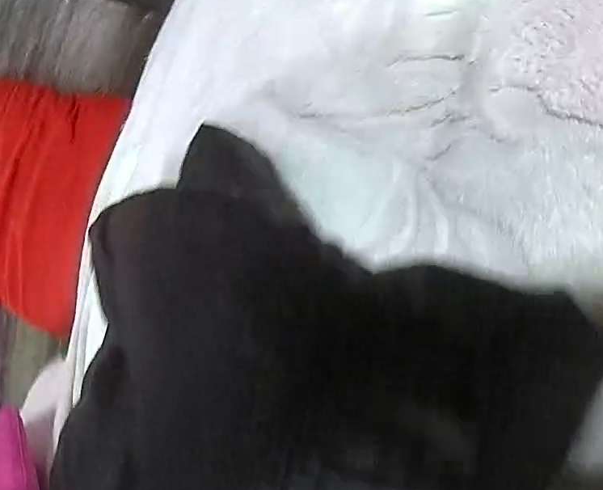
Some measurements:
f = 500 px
If I'm looking through this camera, how far away is pixel <329, 31>?
Answer: Roughly 0.189 metres from the viewpoint.
If I'm looking through this camera, how far away is pixel <20, 112>?
Answer: Roughly 0.662 metres from the viewpoint.
If I'm looking through this camera, how far away is pixel <149, 80>?
Answer: Roughly 0.479 metres from the viewpoint.
If I'm looking through this camera, how far away is pixel <402, 220>?
Answer: Roughly 0.140 metres from the viewpoint.
